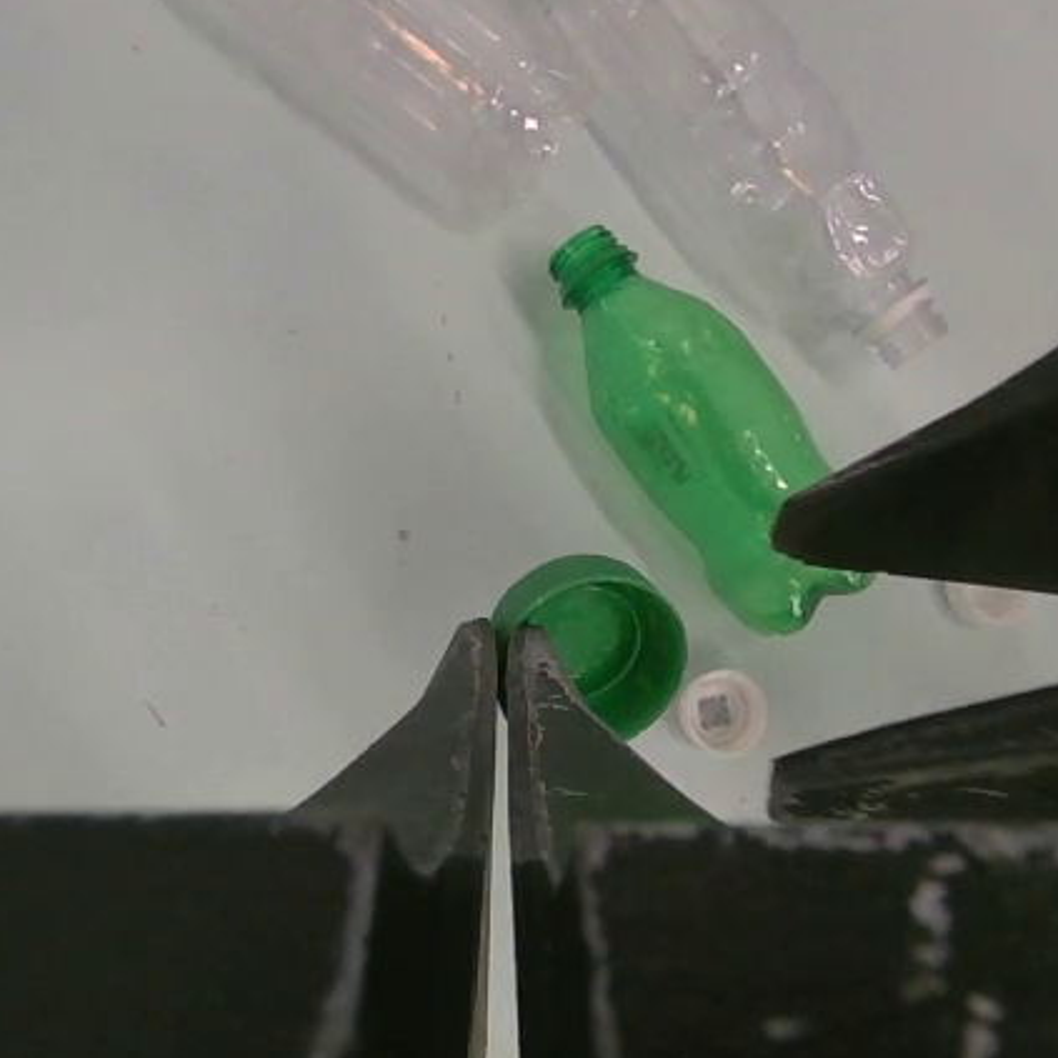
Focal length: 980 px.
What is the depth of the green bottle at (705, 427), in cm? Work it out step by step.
Actual span ≈ 15.4 cm
Opposite edges: (570, 238), (824, 595)
Span in the image = √((824 − 570)² + (595 − 238)²) = 438 px
Depth = focal length × actual span / span in the image = 980 × 15.4 / 438 = 34.5 cm
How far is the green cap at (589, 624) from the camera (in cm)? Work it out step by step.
Actual span ≈ 3.1 cm
Opposite edges: (526, 577), (677, 689)
Span in the image = √((677 − 526)² + (689 − 577)²) = 188 px
Depth = focal length × actual span / span in the image = 980 × 3.1 / 188 = 16.2 cm
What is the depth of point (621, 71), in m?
0.41
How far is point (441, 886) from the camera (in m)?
0.05
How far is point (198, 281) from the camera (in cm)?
35.9
